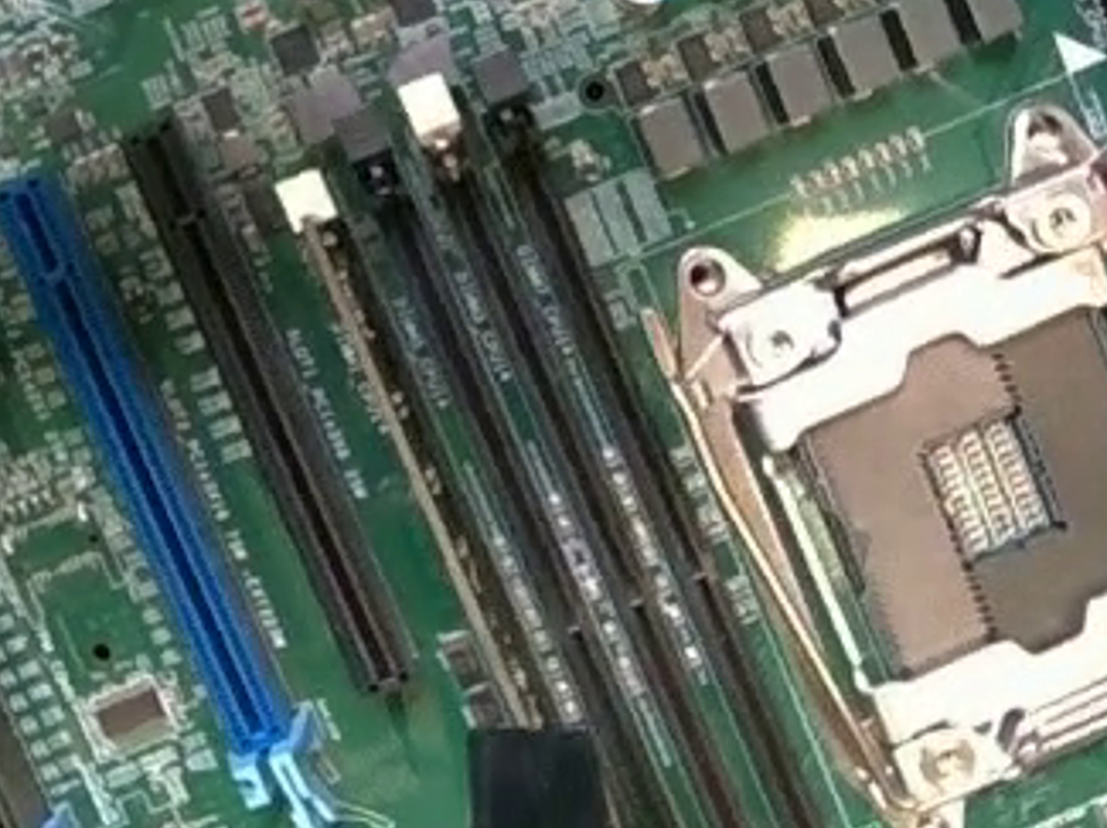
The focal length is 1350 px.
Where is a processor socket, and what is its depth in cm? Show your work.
Location: (962, 427)
Edges: (887, 244), (1093, 738)
Size in pixels = √((1093 − 887)² + (738 − 244)²) = 535 px
Real size ≈ 8.3 cm
Depth = focal length × real size / size in pixels = 1350 × 8.3 / 535 = 20.9 cm
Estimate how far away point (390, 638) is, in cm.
20.3
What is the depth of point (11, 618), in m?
0.205
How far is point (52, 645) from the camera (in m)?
0.205
